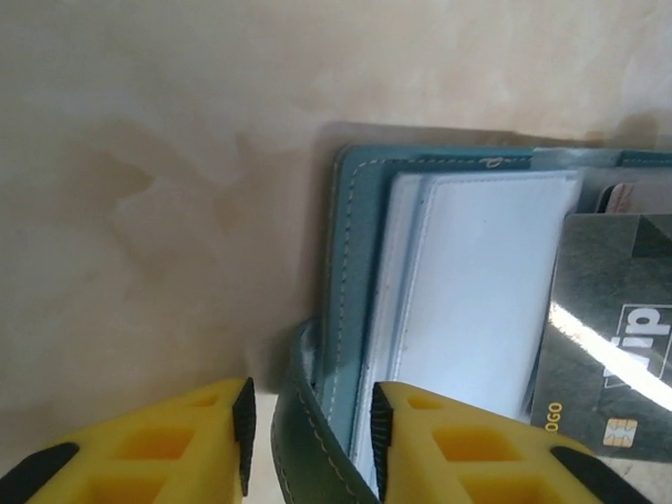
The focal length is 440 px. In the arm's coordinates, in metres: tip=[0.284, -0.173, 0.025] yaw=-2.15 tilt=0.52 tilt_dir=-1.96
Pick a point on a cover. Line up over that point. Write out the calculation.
Cover: pixel (307, 460)
Spot straight below the gripper: (299, 383)
Error right in the picture ≈ -0.010 m
Error up in the picture ≈ 0.002 m
Picture right, in the arm's axes = (cos(yaw), sin(yaw)) = (cos(-2.15), sin(-2.15)) = (-0.547, -0.837)
Picture up, in the arm's axes = (-sin(yaw), cos(yaw)) = (0.837, -0.547)
Move = error right × picture right + error up × picture up = -0.010 × (-0.547, -0.837) + 0.002 × (0.837, -0.547) = (0.007, 0.007) m
Goal = tip + move = (0.284, -0.173) + (0.007, 0.007) = (0.291, -0.166) m
Length of the move = √(0.007² + 0.007²) = 0.010 m
Lined up to begin with (within 0.02 m)? 0.010 < 0.02, so yes
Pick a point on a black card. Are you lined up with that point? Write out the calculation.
Black card: pixel (611, 349)
Spot straight below the gripper: (299, 383)
Error right in the picture ≈ 0.094 m
Error up in the picture ≈ -0.010 m (measured in the arm's xy plane; from this camera angle, the point appears above the landing spot)
Picture right, in the arm's axes = (cos(yaw), sin(yaw)) = (cos(-2.15), sin(-2.15)) = (-0.547, -0.837)
Picture up, in the arm's axes = (-sin(yaw), cos(yaw)) = (0.837, -0.547)
Move = error right × picture right + error up × picture up = 0.094 × (-0.547, -0.837) + (-0.010) × (0.837, -0.547) = (-0.060, -0.073) m
Goal = tip + move = (0.284, -0.173) + (-0.060, -0.073) = (0.224, -0.246) m
Length of the move = √((-0.060)² + (-0.073)²) = 0.094 m
Lined up (within 0.02 m)? 0.094 ≥ 0.02, so no
